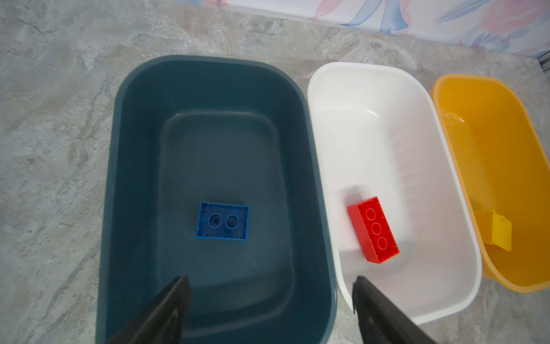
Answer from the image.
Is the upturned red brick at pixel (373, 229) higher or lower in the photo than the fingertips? The upturned red brick at pixel (373, 229) is higher in the photo.
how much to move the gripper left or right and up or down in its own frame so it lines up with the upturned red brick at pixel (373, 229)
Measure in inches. The gripper should go 4.9 inches right and 2.7 inches down.
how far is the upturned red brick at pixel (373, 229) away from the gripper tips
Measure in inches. I'd put it at 7.2 inches.
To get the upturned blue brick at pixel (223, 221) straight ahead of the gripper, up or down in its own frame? Go down.
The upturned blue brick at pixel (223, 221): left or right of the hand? Should be left.
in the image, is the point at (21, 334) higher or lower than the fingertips In the image, the point at (21, 334) appears lower than the fingertips.
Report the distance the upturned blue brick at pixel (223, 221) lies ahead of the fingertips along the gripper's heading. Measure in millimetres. 92 millimetres more.
